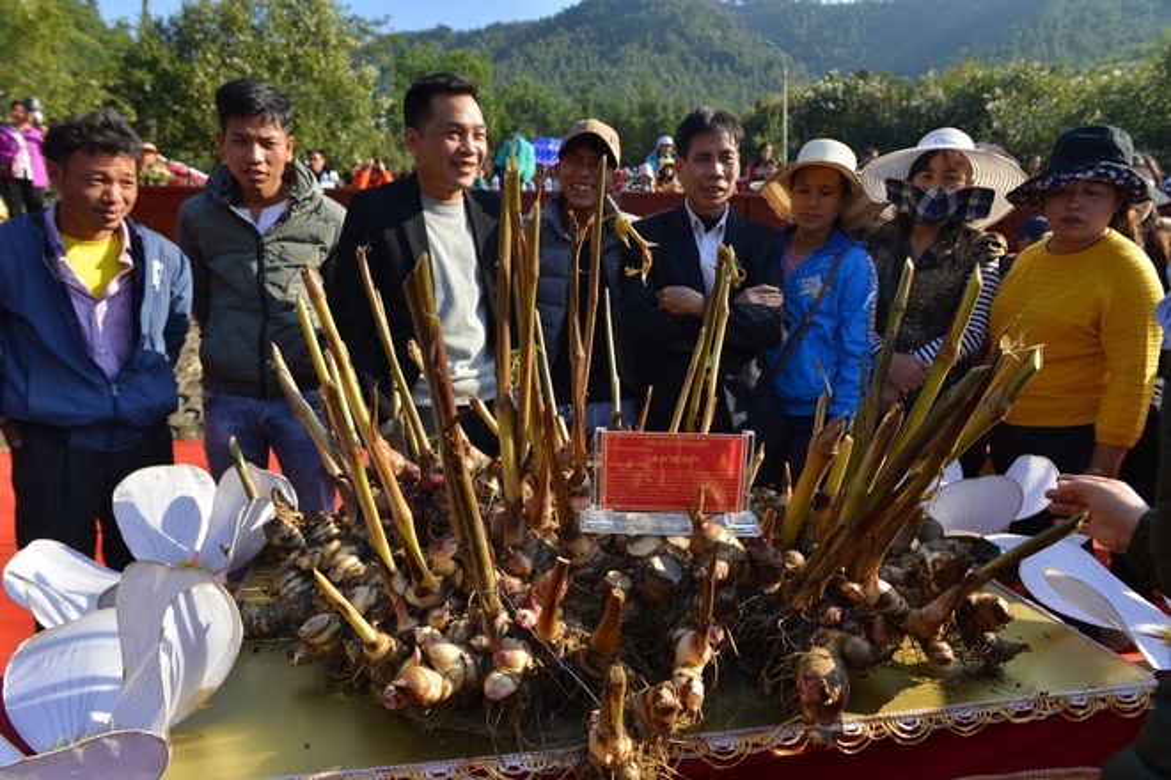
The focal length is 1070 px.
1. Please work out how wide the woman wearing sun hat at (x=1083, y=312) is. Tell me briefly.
Somewhere near 0.36 m.
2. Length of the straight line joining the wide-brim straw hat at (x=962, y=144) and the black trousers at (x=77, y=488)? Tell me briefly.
Roughly 2.33 m.
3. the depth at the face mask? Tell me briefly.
Depth: 2.70 m.
